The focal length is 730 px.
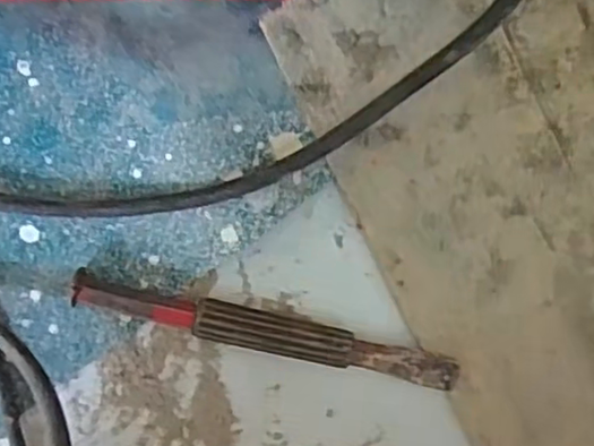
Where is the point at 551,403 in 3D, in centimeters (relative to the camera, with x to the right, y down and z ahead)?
(14.4, 10.2, 40.8)

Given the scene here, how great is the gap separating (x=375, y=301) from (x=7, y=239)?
7.82 inches

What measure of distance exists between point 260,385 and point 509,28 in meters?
0.235

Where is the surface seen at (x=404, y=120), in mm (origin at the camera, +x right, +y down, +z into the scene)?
(57, -54, 384)

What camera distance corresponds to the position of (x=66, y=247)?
38.7cm

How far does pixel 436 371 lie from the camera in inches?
15.62

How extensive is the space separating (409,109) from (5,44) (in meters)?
0.208

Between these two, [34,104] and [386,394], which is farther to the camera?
[386,394]

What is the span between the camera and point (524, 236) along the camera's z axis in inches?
15.61

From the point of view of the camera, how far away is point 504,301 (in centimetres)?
40.1

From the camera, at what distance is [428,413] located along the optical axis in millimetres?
412

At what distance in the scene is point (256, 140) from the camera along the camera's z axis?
0.378 metres

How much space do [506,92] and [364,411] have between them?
0.192 meters

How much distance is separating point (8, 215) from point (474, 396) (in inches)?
10.66

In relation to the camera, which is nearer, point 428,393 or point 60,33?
point 60,33

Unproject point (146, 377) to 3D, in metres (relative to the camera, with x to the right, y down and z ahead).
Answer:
(-0.082, 0.084, 0.398)

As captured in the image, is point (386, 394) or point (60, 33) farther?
point (386, 394)

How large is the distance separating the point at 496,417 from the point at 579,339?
64mm

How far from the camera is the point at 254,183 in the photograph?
1.198 ft

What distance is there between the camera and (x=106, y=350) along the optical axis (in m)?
0.395

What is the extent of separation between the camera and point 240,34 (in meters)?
0.379
